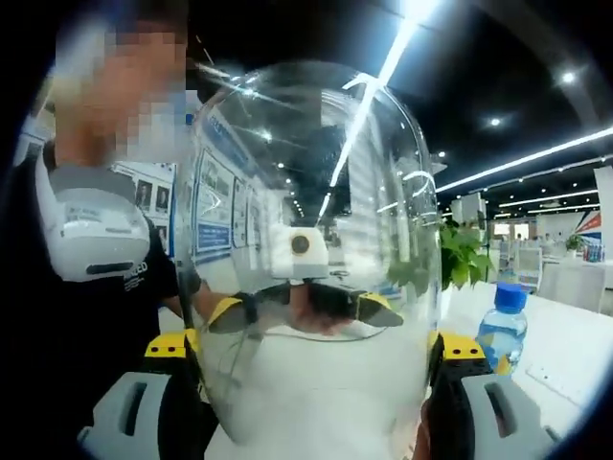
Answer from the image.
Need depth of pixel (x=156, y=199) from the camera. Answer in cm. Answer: 131.4 cm.
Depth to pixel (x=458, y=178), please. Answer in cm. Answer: 358.3 cm.
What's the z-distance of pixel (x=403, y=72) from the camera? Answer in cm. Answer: 160.9 cm.
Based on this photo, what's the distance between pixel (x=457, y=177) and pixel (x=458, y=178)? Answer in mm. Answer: 45 mm.
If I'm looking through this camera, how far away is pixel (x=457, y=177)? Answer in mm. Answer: 3568 mm.
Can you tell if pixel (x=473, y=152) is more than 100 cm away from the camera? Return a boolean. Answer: True
